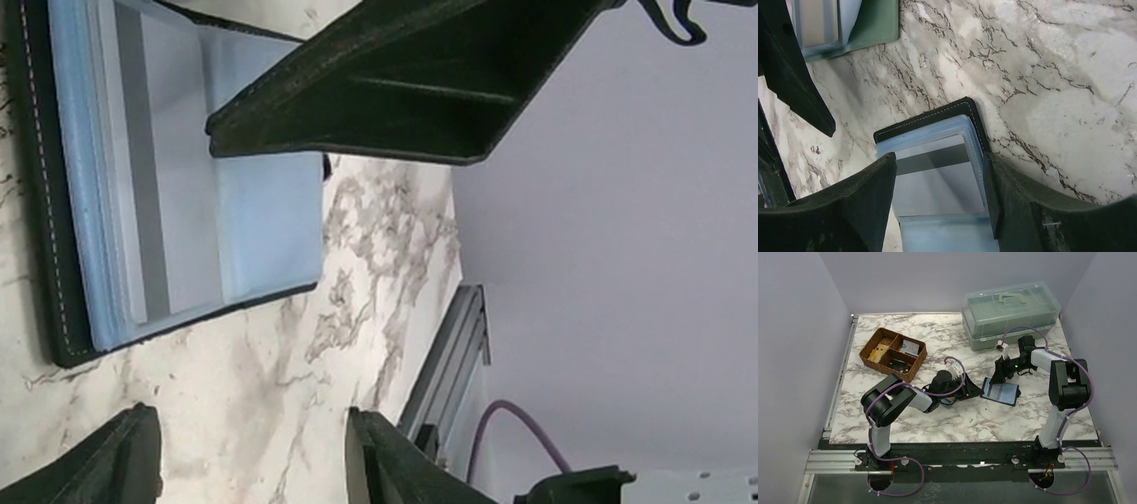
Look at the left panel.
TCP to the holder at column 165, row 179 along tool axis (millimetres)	83
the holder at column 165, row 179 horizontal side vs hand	left
